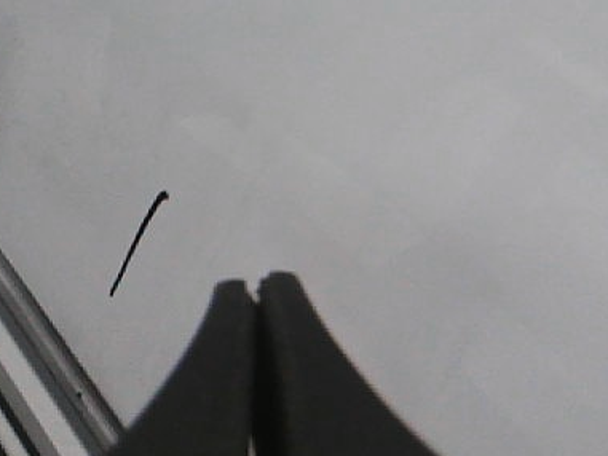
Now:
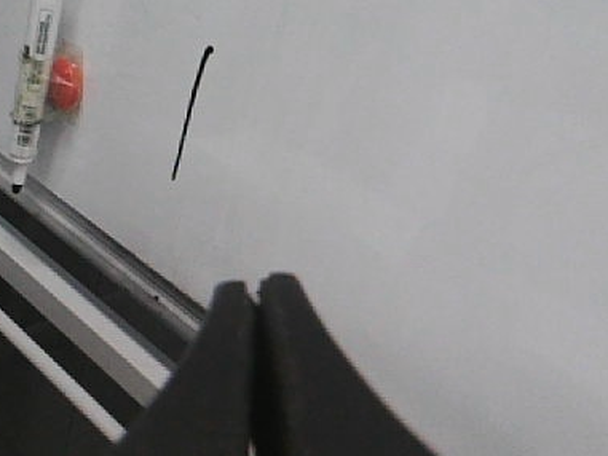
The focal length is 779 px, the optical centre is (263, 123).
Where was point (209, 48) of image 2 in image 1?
[164, 194]
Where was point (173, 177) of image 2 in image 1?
[110, 294]
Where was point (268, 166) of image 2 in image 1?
hidden
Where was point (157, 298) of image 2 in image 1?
[79, 395]
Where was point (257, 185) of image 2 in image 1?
hidden
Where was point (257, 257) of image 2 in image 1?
hidden
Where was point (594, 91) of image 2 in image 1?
[539, 449]
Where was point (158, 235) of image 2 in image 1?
[90, 337]
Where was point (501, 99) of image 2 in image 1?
[444, 403]
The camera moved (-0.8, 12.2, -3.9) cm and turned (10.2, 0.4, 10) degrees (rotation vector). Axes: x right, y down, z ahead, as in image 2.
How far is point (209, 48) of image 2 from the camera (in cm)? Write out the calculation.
In image 1: (164, 194)
Lens distortion: small
Without the rotation = (164, 194) rotated by (-10.2, -0.4, -10) degrees = (182, 355)
Shift in y = 355 - 48 = 307 px
Pixels from centre = 355 - 123 = 232 px
Depth = (focal length · move down - pixels from centre · move ahead) / shift = (779 · 12.2 - 232 · (-3.9)) / 307 = (9503.8 - (-904.8)) / 307 = 10408.6 / 307 = 33.9 cm
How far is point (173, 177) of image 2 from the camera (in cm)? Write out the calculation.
In image 1: (110, 294)
Lens distortion: small
Without the rotation = (110, 294) rotated by (-10.2, -0.4, -10) degrees = (141, 473)
Shift in y = 473 - 177 = 296 px
Pixels from centre = 473 - 123 = 350 px
Depth = (focal length · move down - pixels from centre · move ahead) / shift = (779 · 12.2 - 350 · (-3.9)) / 296 = (9503.8 - (-1365)) / 296 = 10868.8 / 296 = 36.7 cm
